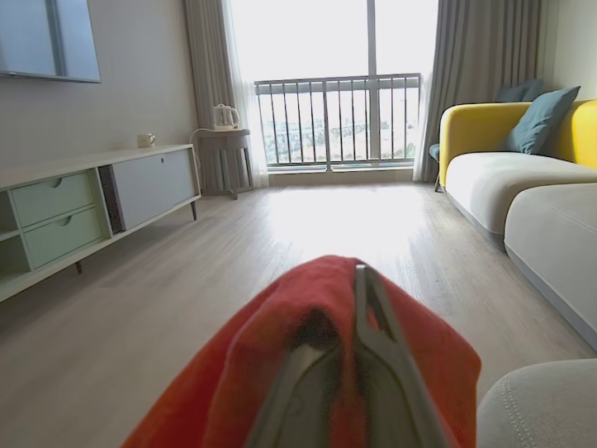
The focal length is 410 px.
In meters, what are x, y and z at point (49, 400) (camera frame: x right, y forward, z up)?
(-0.636, 1.119, -0.452)

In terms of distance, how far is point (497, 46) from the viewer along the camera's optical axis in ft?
10.31

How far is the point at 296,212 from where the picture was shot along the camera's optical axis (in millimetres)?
2764

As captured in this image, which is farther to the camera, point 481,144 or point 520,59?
point 520,59

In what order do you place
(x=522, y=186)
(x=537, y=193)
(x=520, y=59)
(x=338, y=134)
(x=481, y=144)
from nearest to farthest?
1. (x=537, y=193)
2. (x=522, y=186)
3. (x=481, y=144)
4. (x=520, y=59)
5. (x=338, y=134)

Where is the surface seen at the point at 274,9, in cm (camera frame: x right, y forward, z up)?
(-21.1, 360.7, 190.7)

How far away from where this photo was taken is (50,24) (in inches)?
79.49

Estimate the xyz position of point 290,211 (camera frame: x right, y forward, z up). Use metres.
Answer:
(-0.052, 2.826, 0.090)

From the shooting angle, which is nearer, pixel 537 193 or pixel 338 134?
pixel 537 193

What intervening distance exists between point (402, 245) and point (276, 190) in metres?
1.79

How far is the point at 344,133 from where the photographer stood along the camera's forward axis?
12.431ft

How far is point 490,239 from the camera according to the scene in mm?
1752

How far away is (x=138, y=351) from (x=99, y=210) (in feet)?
2.62

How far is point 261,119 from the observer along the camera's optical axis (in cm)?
377.0

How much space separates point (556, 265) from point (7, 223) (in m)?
1.75

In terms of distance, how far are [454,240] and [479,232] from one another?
130 millimetres

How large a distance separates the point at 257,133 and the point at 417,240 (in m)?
2.12

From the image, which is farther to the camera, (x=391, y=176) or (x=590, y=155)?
(x=391, y=176)

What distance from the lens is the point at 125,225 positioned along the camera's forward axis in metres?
1.98

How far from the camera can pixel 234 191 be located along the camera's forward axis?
11.161ft

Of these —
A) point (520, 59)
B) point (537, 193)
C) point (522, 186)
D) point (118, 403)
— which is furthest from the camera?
point (520, 59)

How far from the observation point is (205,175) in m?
3.51

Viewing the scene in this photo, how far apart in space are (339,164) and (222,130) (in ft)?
3.87
